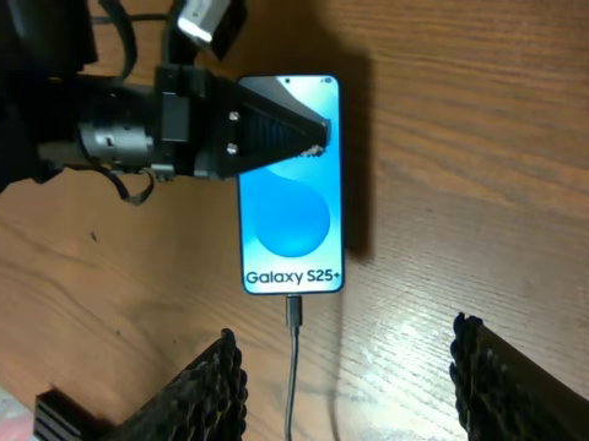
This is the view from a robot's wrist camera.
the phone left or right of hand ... Left.
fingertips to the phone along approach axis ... 19cm.
